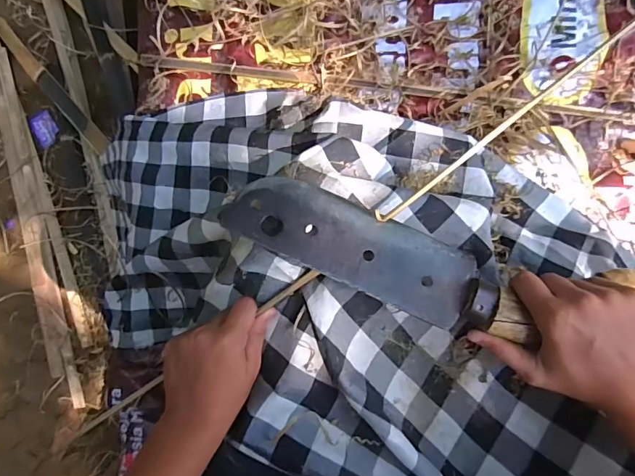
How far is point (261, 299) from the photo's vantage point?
0.399 metres

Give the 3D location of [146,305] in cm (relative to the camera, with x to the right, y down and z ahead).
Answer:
(-23.2, 9.0, 57.4)

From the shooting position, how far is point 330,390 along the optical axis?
15.80 inches

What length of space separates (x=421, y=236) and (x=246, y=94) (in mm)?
325

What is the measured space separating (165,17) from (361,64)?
28.7 centimetres

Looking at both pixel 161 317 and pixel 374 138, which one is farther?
pixel 161 317

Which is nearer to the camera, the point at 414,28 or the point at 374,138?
the point at 374,138

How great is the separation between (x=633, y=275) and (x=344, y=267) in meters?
0.236

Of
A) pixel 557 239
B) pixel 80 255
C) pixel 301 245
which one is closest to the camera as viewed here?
pixel 301 245

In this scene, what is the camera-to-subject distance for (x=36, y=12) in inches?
38.57

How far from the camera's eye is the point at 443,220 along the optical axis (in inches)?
16.57

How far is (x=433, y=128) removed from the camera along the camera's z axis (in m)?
0.481

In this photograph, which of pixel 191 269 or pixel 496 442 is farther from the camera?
pixel 191 269

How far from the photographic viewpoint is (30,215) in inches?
40.26

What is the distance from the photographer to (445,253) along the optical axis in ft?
1.229

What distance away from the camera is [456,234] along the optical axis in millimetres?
426

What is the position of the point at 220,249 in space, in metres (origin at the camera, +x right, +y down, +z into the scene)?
(-0.106, 0.013, 0.463)

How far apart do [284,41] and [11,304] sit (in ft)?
3.229

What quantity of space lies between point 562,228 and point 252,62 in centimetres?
42.5

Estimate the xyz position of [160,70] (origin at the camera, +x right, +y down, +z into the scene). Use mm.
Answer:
(-209, -222, 556)

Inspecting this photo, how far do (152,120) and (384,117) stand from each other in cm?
31.9

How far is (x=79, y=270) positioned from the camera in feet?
3.384

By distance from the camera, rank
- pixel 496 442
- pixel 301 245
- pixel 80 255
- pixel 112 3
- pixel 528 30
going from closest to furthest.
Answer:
pixel 301 245 < pixel 496 442 < pixel 528 30 < pixel 112 3 < pixel 80 255
